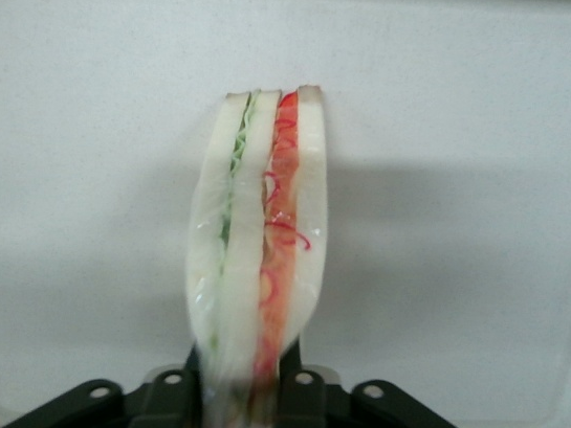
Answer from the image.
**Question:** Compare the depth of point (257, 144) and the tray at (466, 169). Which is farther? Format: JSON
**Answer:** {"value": "tray at (466, 169)"}

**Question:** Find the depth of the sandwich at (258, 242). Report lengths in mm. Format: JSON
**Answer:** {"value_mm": 131}

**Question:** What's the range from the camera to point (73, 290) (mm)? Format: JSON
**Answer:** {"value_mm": 224}

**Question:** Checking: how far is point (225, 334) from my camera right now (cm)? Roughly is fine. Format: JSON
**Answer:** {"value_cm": 12}

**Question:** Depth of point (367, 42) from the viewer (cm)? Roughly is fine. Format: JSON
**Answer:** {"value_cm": 20}

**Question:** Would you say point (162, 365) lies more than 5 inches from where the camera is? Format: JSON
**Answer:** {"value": true}

